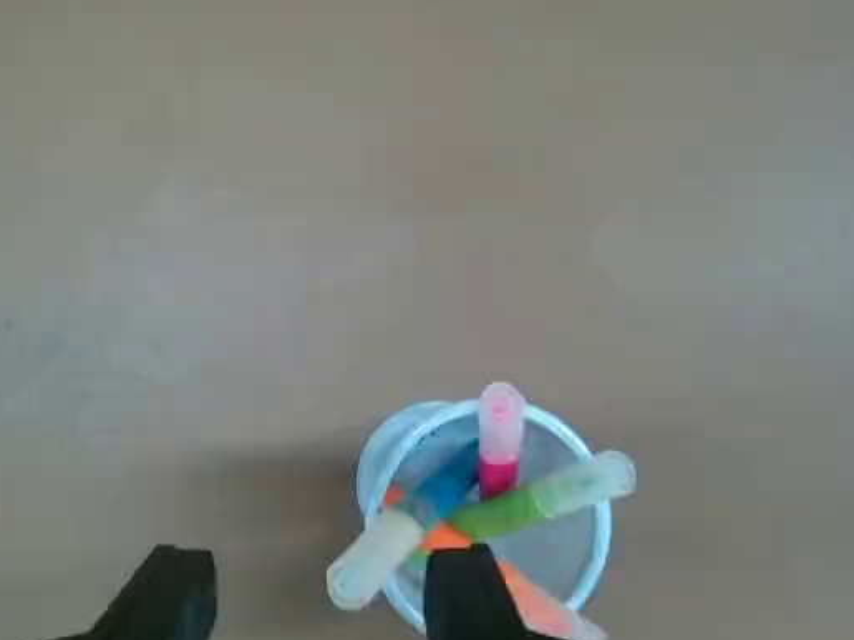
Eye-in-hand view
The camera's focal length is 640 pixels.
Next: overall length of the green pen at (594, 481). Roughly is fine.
7 centimeters
